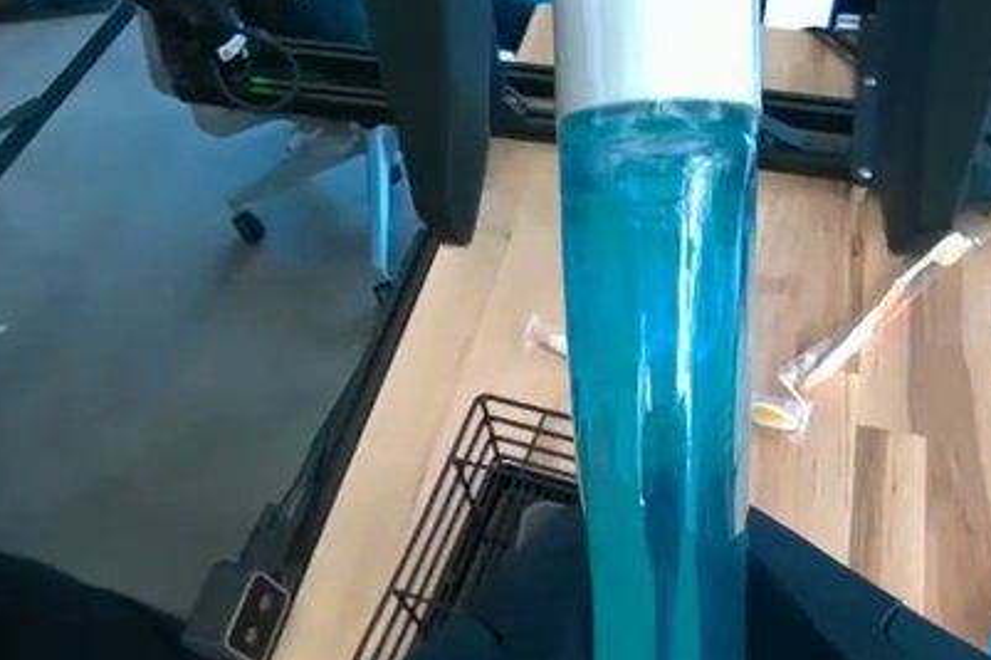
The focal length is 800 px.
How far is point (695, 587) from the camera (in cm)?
8.5
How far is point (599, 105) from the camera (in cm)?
8.0
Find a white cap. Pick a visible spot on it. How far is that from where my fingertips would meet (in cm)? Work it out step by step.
Where the fingertips would meet: pixel (667, 533), depth ≈ 10.9 cm
White cap: pixel (658, 28), depth ≈ 7.9 cm
Ahead = object depth - fingertip depth = 7.9 - 10.9 = -3.0 cm
Right of the fingertips ≈ -0.4 cm
Down from the fingertips ≈ -5.5 cm
Distance = √(ahead² + right² + down²) = √((-3.0)² + (-0.4)² + (-5.5)²) = 6.3 cm
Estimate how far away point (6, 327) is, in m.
1.679
